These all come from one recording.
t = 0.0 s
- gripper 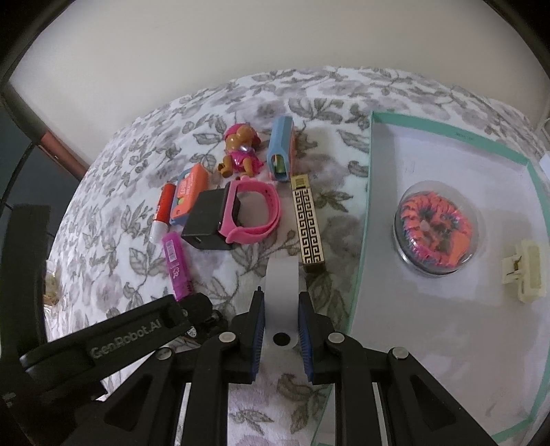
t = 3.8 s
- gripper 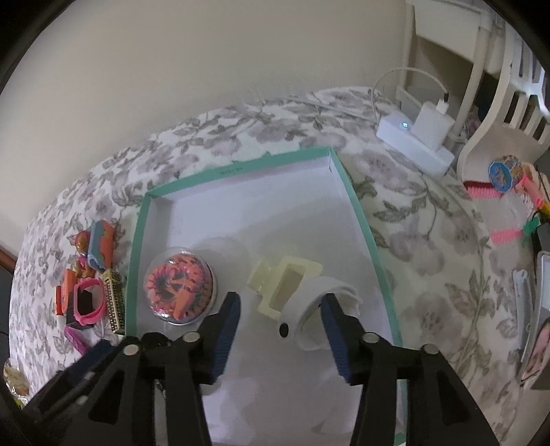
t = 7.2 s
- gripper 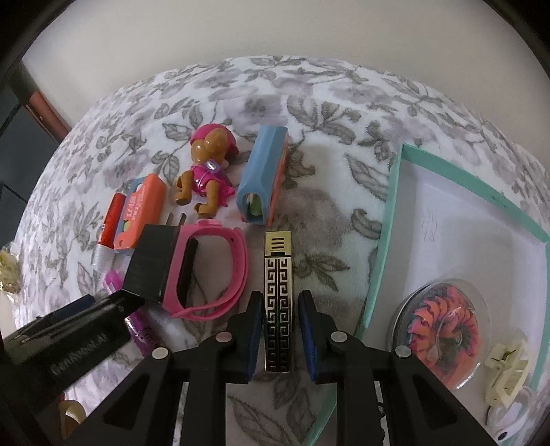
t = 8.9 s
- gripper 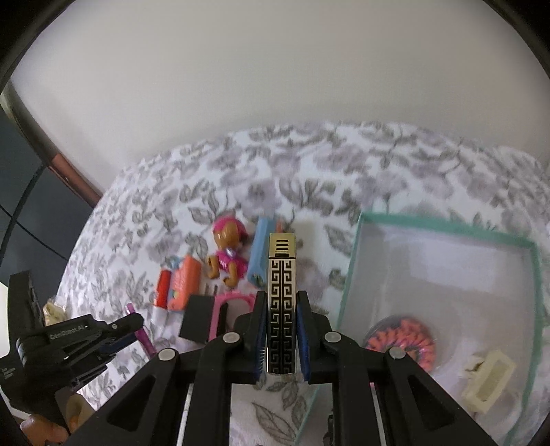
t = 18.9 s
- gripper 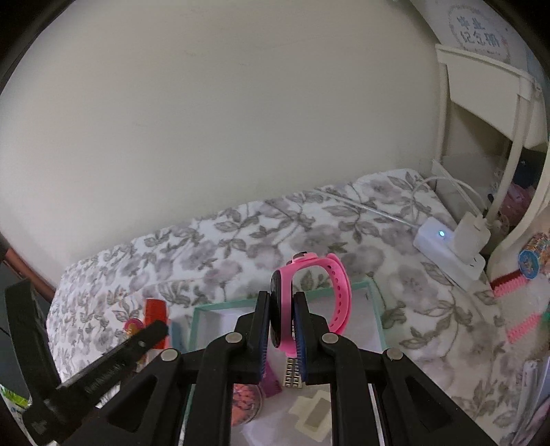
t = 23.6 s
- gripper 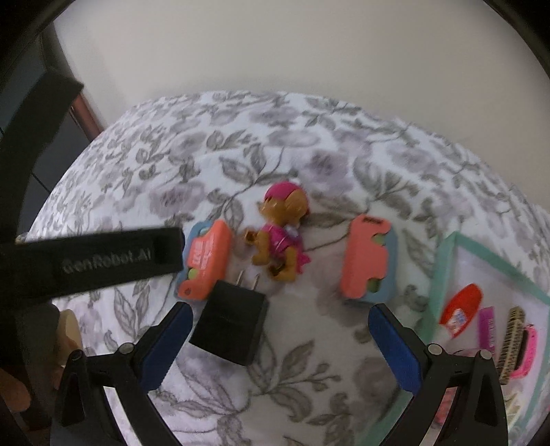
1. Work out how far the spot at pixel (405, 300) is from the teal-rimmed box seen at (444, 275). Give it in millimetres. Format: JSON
{"answer_mm": 38}
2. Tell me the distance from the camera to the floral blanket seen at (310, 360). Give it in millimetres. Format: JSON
{"answer_mm": 133}
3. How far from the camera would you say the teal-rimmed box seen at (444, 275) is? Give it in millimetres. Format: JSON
{"answer_mm": 123}
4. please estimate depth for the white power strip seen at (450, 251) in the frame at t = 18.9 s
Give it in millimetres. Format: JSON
{"answer_mm": 210}
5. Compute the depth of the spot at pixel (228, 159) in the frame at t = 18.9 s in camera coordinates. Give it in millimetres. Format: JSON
{"answer_mm": 370}
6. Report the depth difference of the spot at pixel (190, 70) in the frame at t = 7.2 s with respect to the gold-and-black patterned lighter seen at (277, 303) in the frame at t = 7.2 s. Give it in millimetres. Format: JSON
{"answer_mm": 172}
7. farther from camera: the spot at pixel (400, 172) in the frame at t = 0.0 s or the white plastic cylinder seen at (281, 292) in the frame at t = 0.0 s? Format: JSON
{"answer": "spot at pixel (400, 172) in the frame at t = 0.0 s"}
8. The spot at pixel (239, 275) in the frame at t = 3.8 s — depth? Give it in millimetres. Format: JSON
{"answer_mm": 188}
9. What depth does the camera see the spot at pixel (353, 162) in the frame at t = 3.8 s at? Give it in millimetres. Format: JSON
{"answer_mm": 237}
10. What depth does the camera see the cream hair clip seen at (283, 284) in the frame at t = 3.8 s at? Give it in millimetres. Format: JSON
{"answer_mm": 157}
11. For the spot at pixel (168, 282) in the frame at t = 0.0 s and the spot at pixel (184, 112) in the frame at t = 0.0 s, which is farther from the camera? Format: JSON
{"answer": "spot at pixel (184, 112) in the frame at t = 0.0 s"}
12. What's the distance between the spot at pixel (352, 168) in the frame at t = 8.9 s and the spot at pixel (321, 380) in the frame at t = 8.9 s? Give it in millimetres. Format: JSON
{"answer_mm": 254}
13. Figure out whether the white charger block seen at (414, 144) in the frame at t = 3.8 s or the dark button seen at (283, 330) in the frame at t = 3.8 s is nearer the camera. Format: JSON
{"answer": "dark button"}
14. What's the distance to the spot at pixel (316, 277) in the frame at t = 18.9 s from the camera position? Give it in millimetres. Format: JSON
{"answer_mm": 280}
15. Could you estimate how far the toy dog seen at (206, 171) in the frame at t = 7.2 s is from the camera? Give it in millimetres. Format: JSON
{"answer_mm": 139}
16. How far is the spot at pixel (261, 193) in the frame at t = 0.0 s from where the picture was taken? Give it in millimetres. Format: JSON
{"answer_mm": 201}
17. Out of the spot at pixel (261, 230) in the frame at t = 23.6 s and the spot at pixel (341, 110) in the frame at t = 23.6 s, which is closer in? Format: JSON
{"answer": "spot at pixel (261, 230) in the frame at t = 23.6 s"}
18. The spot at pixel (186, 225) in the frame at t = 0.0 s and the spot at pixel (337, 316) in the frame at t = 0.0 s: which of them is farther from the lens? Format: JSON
{"answer": "spot at pixel (186, 225) in the frame at t = 0.0 s"}
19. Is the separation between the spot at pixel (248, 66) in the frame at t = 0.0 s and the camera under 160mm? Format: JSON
{"answer": false}
